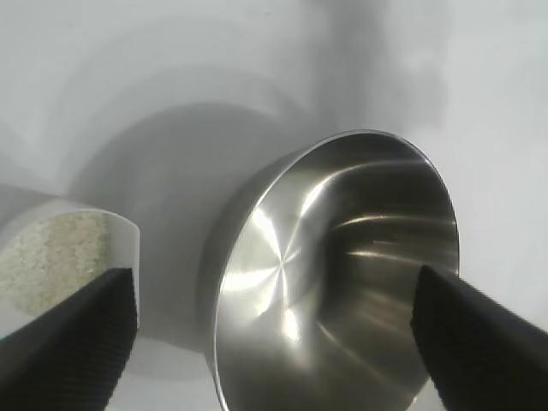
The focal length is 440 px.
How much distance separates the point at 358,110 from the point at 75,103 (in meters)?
0.24

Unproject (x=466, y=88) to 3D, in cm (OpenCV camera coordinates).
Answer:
(20.7, -11.7, 49.3)

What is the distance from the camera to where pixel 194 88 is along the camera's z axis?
0.32 m

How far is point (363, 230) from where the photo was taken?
354mm

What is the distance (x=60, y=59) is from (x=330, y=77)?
0.715 ft

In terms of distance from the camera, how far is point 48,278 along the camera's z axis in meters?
0.25

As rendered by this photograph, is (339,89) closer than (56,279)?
No

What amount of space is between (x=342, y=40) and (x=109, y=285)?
0.35 m

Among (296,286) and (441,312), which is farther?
(296,286)

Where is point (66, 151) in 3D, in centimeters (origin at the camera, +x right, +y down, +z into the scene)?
(-13.2, -2.7, 27.7)

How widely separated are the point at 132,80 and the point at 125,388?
0.21 m

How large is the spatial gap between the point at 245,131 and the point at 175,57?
0.07 meters

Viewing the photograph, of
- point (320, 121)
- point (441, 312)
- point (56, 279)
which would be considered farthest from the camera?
point (320, 121)

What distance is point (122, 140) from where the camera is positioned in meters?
0.30

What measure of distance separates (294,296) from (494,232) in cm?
31.5

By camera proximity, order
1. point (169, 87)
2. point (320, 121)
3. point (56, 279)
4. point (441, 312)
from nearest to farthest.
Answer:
point (441, 312), point (56, 279), point (169, 87), point (320, 121)

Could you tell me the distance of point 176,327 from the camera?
333 millimetres

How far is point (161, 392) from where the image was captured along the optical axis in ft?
1.09

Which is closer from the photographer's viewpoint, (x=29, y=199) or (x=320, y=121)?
(x=29, y=199)

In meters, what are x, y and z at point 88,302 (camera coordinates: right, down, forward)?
(-0.041, 0.024, 0.096)

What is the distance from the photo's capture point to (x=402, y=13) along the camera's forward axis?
17.13 inches

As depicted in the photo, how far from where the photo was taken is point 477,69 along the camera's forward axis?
0.50 m

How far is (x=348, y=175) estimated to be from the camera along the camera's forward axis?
0.33m
